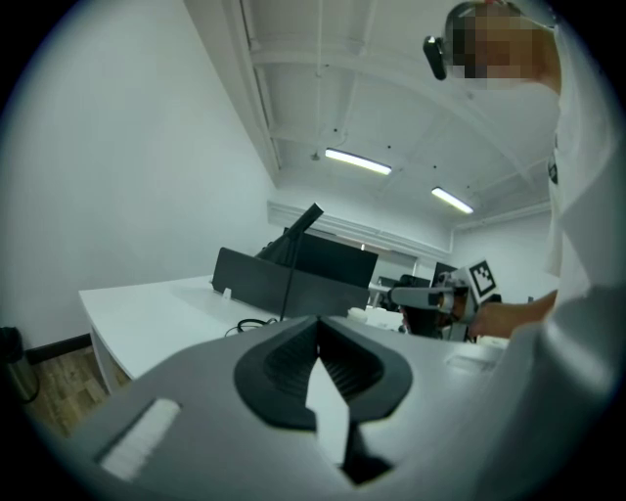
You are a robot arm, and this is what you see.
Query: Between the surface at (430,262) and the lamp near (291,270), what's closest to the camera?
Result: lamp near (291,270)
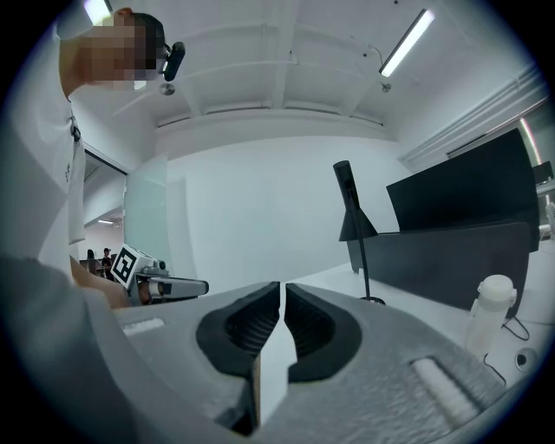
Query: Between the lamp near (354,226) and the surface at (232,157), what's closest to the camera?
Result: lamp near (354,226)
